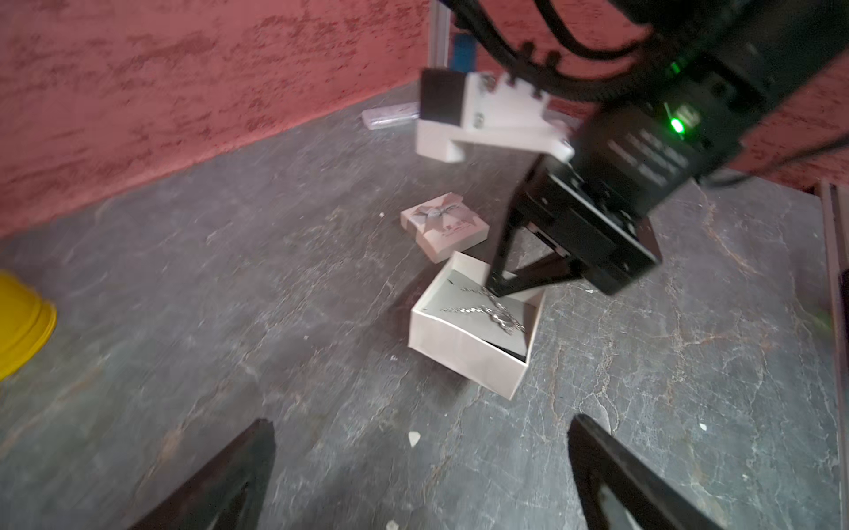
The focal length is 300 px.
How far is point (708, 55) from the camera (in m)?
0.11
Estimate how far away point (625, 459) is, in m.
0.07
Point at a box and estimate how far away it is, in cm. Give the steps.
Pixel: (464, 341)
Opposite edges: (424, 291), (532, 346)
Size in pixels = sqrt((532 - 424)^2 + (346 - 291)^2) = 121 px
Physical size: about 7.5 cm
Distance = focal length * physical size / size in pixels = 300 * 7.5 / 121 = 18.6 cm
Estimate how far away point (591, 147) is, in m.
0.14
